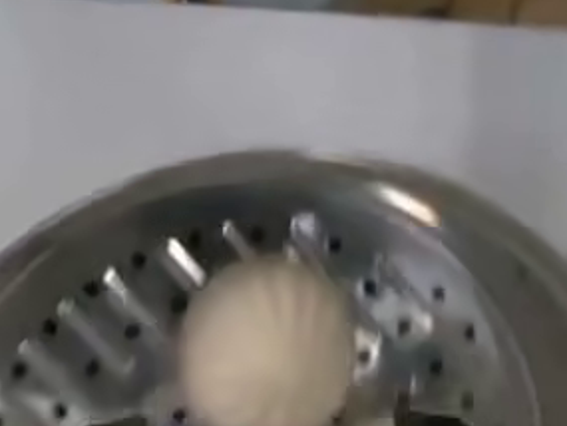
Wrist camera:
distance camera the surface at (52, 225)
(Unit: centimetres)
20
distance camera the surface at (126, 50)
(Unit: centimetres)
42
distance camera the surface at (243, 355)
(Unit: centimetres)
24
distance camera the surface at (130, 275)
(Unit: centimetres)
28
